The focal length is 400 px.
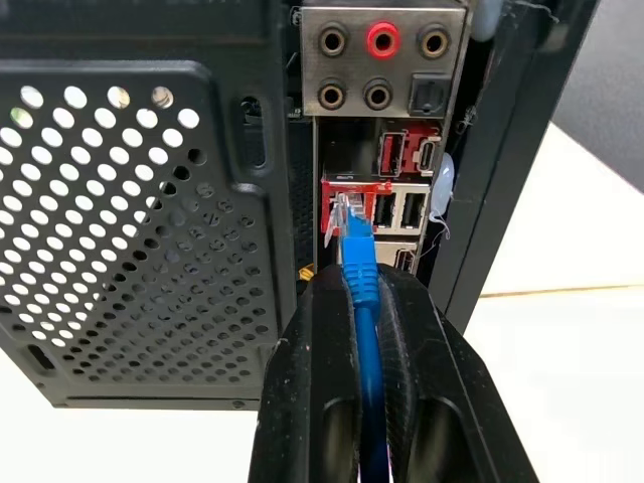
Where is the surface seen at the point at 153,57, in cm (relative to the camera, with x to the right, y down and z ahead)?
(-3.8, -4.2, 9.0)

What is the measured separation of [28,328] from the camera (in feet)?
0.49

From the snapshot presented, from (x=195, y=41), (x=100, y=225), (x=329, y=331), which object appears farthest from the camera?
(x=100, y=225)

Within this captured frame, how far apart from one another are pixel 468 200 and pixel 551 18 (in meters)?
0.05

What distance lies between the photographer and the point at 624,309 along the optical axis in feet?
0.79

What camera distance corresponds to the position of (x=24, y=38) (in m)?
0.09

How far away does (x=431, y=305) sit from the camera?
72 mm

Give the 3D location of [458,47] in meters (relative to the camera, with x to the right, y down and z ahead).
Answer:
(0.033, -0.045, 0.091)

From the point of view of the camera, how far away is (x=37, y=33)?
88 millimetres

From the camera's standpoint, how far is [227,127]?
103 millimetres

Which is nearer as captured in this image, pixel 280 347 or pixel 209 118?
pixel 280 347

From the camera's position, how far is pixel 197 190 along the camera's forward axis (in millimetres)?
113

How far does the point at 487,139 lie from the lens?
4.18 inches

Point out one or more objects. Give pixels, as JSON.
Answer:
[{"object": "blue ethernet cable", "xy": [360, 302]}]

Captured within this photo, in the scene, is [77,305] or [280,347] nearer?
[280,347]

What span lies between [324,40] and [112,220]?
0.08 meters

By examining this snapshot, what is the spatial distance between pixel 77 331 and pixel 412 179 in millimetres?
137

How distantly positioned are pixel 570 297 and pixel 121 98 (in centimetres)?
26.2
